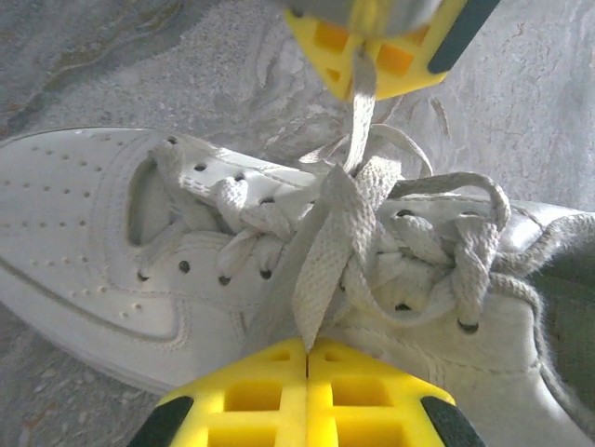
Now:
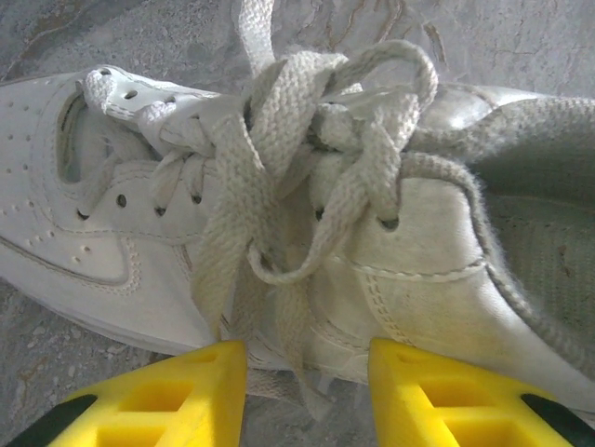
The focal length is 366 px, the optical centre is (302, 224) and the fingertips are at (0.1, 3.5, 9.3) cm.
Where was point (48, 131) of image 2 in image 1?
[114, 193]
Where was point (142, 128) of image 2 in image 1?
[221, 207]
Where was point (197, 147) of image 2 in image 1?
[281, 234]
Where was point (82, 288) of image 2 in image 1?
[122, 341]
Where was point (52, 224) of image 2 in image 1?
[106, 281]
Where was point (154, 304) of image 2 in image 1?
[199, 361]
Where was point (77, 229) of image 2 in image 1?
[134, 288]
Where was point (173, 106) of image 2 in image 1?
[246, 185]
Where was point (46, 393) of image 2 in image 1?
[53, 441]
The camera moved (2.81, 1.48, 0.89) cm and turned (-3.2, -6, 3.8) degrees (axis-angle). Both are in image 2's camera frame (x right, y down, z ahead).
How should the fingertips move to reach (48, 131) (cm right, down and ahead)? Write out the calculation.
In image 1: (114, 193)
Lens distortion: small
Without the rotation = (114, 193) rotated by (3.2, 6, -3.8) degrees = (157, 185)
Disparity in x = 157 - 48 = 109 px
Pixels from centre = 157 - 302 = -145 px
Depth = (focal length * move right - pixels from centre * move ahead) / disparity = (366 * 2.81 - (-145) * 0.89) / 109 = (1028.46 - (-129.05)) / 109 = 1157.51 / 109 = 10.6 cm
Right of the camera = (x - centre x) * depth / focal length = (48 - 302) * 10.6 / 366 = -7.4 cm
Down from the camera = (y - centre y) * depth / focal length = (131 - 224) * 10.6 / 366 = -2.7 cm
From the fingertips = (right, down, depth) - fingertips = (-7.4, -2.7, 10.6) - (0.1, 3.5, 9.3) = (-7.5, -6.2, 1.3) cm
Would closing now pinch that exact spot? no
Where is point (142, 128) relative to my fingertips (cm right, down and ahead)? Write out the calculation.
In image 1: (221, 207)
Lens distortion: small
Without the rotation = (221, 207) rotated by (3.2, 6, -3.8) degrees = (259, 191)
Disparity in x = 259 - 142 = 117 px
Pixels from centre = 259 - 302 = -43 px
Depth = (focal length * move right - pixels from centre * move ahead) / disparity = (366 * 2.81 - (-43) * 0.89) / 117 = (1028.46 - (-38.27)) / 117 = 1066.73 / 117 = 9.1 cm
Right of the camera = (x - centre x) * depth / focal length = (142 - 302) * 9.1 / 366 = -4.0 cm
Down from the camera = (y - centre y) * depth / focal length = (128 - 224) * 9.1 / 366 = -2.4 cm
From the fingertips = (right, down, depth) - fingertips = (-4.0, -2.4, 9.1) - (0.1, 3.5, 9.3) = (-4.1, -5.9, -0.2) cm
Would closing now pinch that exact spot? no
